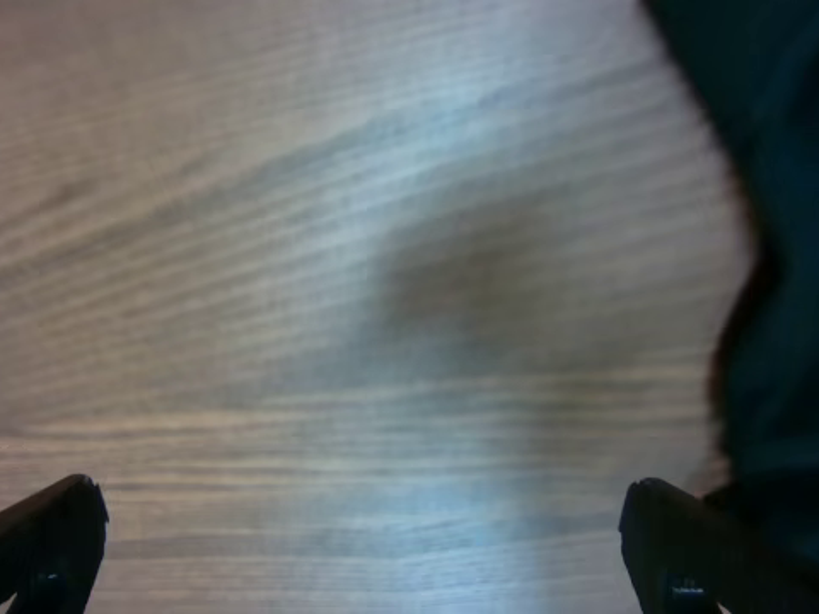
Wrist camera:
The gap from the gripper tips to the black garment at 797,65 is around 0.22 m.
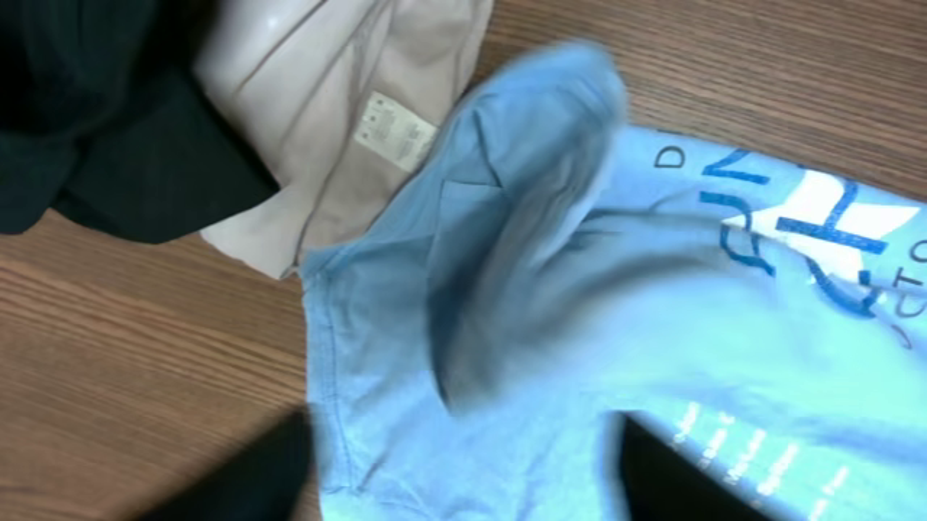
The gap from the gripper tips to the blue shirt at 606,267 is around 0.19 m.
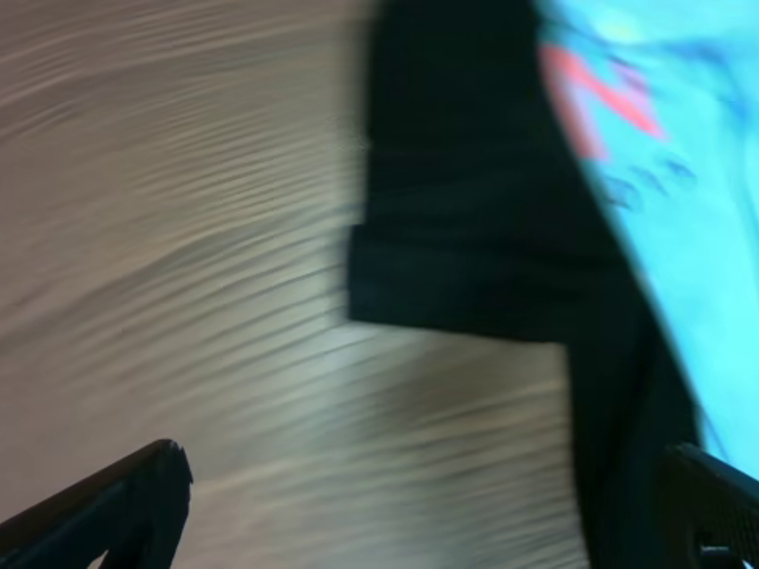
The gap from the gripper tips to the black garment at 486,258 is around 0.17 m.
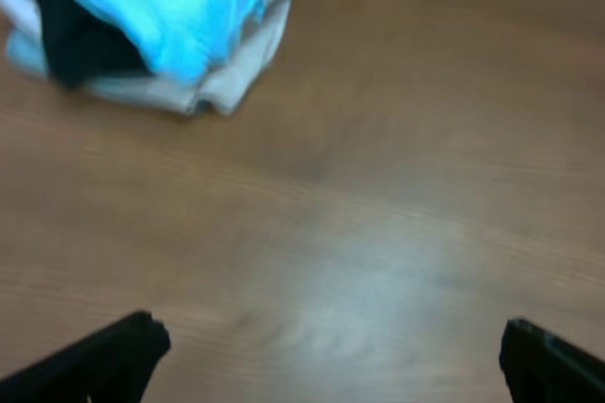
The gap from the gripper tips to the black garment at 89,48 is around 0.42 m.
